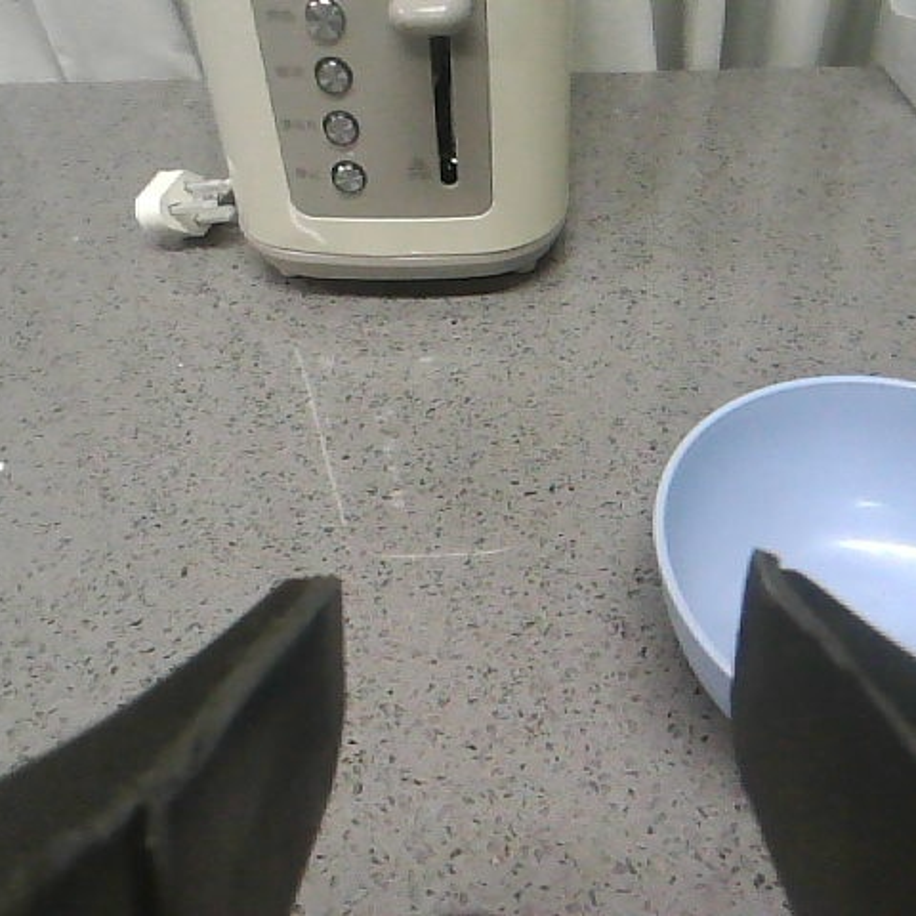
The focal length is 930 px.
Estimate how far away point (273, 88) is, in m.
0.353
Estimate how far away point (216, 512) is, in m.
0.329
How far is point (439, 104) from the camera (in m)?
0.355
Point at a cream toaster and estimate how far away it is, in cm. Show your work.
Location: (395, 128)
Endpoints: (222, 139), (567, 139)
Size in the image = 567 - 222 = 345 px
True size ~ 14.0 cm
Distance from the camera = focal length * true size / size in the image = 930 * 14.0 / 345 = 37.7 cm
